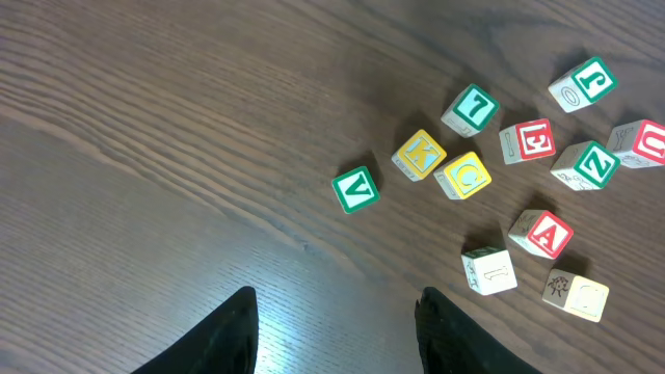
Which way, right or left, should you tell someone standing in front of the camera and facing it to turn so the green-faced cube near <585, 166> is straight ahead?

left

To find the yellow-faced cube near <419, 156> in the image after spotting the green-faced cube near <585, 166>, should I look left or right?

left

